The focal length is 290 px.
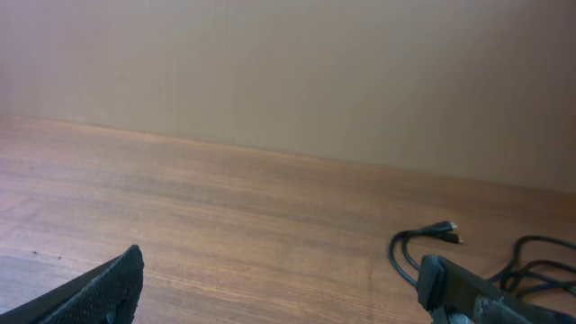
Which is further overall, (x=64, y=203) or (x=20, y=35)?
(x=20, y=35)

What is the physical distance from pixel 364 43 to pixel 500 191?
39.4 centimetres

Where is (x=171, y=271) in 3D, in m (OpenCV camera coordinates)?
(-0.126, 0.122, 0.322)

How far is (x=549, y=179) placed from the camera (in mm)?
590

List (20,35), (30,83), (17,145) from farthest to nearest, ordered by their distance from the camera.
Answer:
(30,83) > (20,35) > (17,145)

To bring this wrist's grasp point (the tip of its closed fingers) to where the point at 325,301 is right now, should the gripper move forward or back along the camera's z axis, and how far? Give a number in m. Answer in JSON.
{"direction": "forward", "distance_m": 0.210}

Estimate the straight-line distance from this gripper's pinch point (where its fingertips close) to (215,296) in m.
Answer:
0.240

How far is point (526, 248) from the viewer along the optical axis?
416 mm

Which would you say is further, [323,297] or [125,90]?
[125,90]

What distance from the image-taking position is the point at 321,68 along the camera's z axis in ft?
1.860

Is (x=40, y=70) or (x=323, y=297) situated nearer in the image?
(x=323, y=297)

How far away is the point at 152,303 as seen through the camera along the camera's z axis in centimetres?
28.4

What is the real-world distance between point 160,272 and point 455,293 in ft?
1.031

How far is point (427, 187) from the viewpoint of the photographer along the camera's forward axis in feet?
1.823

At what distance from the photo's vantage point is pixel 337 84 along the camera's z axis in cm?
57.5

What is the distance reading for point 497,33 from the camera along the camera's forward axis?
1.651ft

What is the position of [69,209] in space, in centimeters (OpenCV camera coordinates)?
(-29.9, 6.7, 40.1)

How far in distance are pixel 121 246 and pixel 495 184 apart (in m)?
0.680

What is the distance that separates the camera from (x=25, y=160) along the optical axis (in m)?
0.509

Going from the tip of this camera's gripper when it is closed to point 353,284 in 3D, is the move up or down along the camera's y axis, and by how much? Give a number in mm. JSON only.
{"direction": "down", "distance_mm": 105}

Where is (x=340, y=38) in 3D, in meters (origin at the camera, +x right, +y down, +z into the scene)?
(0.103, -0.228, 0.540)

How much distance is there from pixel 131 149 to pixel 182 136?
117mm

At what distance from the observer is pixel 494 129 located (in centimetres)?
56.7

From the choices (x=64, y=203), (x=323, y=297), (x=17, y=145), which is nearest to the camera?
(x=323, y=297)

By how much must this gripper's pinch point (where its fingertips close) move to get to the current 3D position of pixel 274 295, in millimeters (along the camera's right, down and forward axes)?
(-11, 107, 211)

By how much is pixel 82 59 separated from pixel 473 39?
0.784 metres

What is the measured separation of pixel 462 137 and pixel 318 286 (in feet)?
1.481
